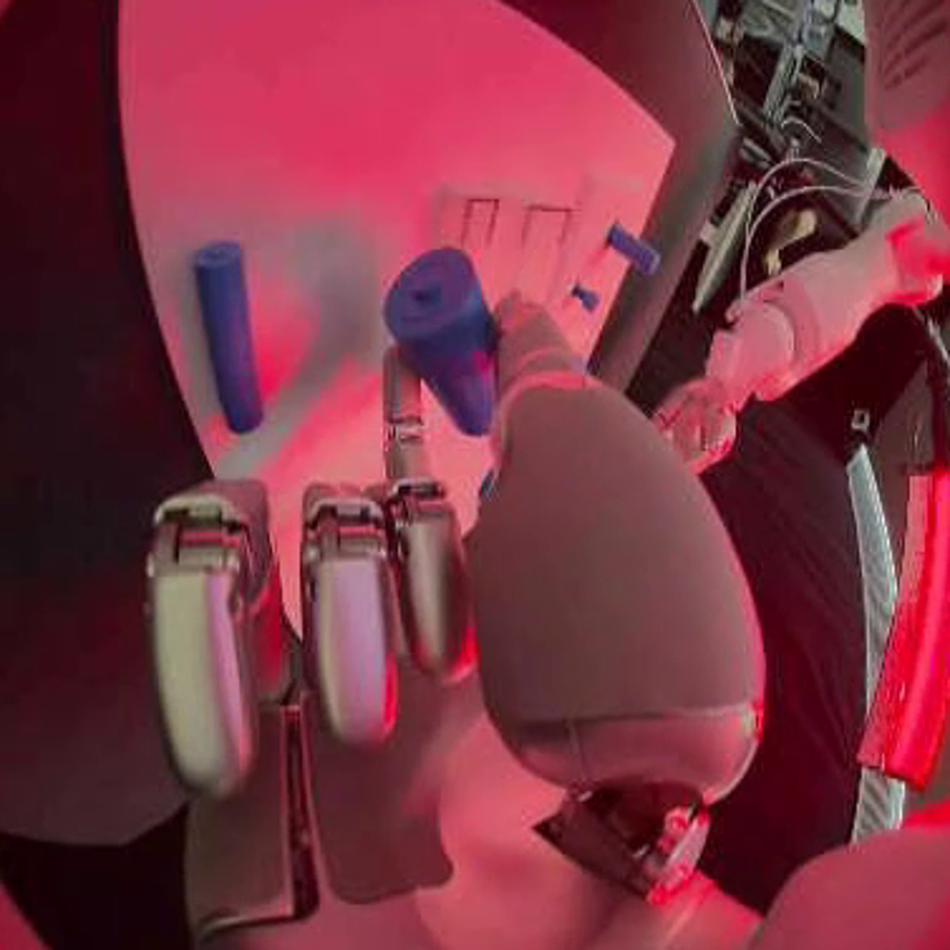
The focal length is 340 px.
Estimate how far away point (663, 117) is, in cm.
21.0
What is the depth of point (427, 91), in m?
0.09
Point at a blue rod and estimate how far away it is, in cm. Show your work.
Position in the image: (228, 333)
Endpoints: (215, 243), (241, 432)
Size in the image = √((241 − 215)² + (432 − 243)²) = 191 px
Actual size ≈ 4.9 cm
Distance from the camera = focal length × actual size / size in the image = 340 × 4.9 / 191 = 8.7 cm
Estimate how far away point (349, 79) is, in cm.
7.4
